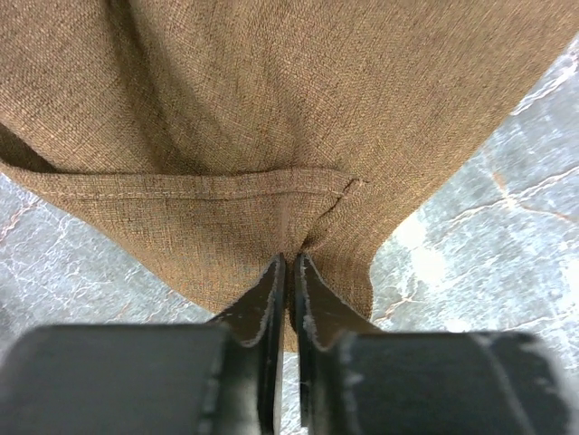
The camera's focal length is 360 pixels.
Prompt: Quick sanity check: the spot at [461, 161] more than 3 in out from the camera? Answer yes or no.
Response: yes

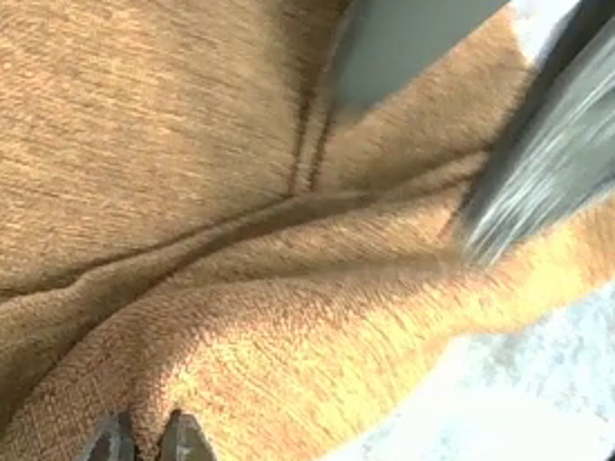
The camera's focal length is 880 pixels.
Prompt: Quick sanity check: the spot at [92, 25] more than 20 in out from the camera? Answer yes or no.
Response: no

